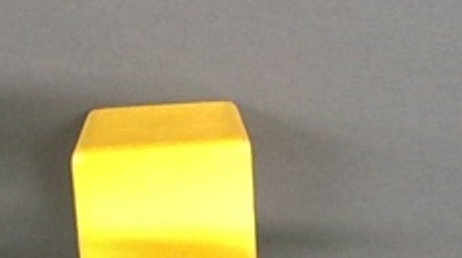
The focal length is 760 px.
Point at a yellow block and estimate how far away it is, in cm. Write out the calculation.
Pixel: (161, 172)
Edge pixels: (77, 213), (253, 203)
Size in the image = √((253 − 77)² + (213 − 203)²) = 176 px
Physical size ≈ 4.7 cm
Depth = focal length × physical size ÷ size in the image = 760 × 4.7 ÷ 176 = 20.3 cm
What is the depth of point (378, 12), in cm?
25.1
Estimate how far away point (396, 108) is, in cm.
25.6
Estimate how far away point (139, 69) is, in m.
0.253
